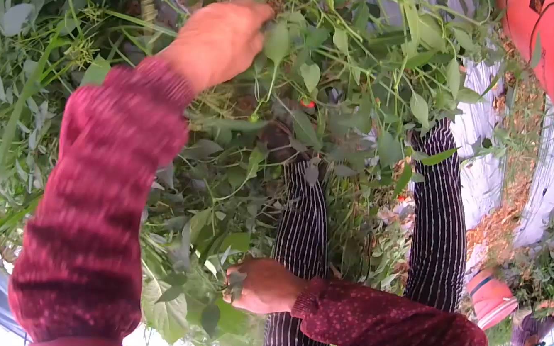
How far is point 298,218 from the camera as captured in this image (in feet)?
1.813

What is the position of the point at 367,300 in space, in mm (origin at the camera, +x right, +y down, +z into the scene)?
(100, 143, 246)

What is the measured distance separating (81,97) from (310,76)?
11.03 inches

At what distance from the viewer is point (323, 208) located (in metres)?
0.563

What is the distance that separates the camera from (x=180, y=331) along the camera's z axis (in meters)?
0.429

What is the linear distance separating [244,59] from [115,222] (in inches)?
6.85

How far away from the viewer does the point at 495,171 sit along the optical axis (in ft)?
1.958

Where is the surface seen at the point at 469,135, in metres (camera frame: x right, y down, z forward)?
(0.489, -0.082, 0.507)

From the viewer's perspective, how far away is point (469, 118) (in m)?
0.472

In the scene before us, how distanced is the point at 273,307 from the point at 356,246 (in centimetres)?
29.7

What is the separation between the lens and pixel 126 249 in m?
0.163

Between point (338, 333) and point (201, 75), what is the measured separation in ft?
0.963

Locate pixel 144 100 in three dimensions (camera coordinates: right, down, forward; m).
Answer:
(-0.088, -0.047, 0.150)

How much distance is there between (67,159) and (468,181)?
0.852m

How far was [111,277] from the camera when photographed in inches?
6.07

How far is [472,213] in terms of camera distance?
0.704 metres

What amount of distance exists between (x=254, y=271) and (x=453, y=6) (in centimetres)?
54.9

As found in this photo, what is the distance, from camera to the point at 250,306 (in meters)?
0.312
